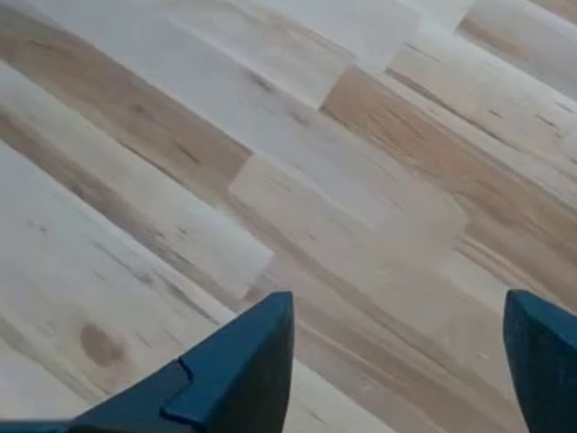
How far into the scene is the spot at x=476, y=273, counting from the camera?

The spot at x=476, y=273 appears at a camera distance of 12.0 in.

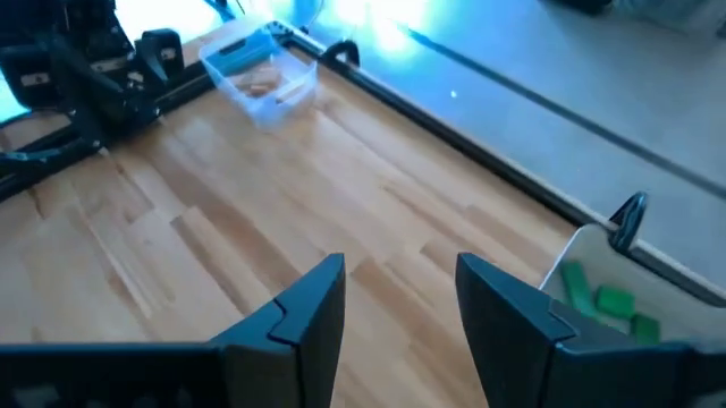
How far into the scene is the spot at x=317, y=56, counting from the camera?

The spot at x=317, y=56 appears at a camera distance of 29.7 in.

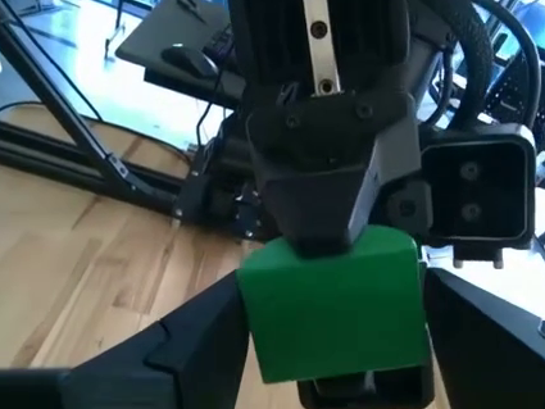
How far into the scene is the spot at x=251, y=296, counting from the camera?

The spot at x=251, y=296 appears at a camera distance of 3.7 in.

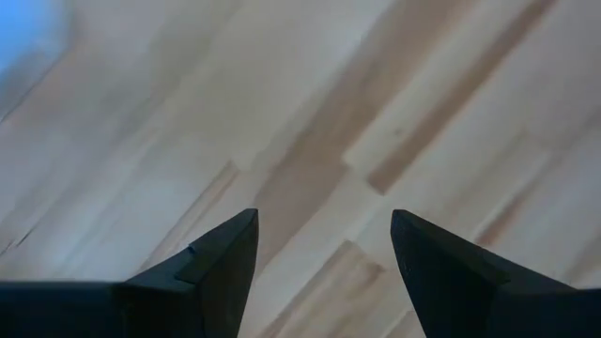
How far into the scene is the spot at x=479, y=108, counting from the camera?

The spot at x=479, y=108 appears at a camera distance of 8.7 in.

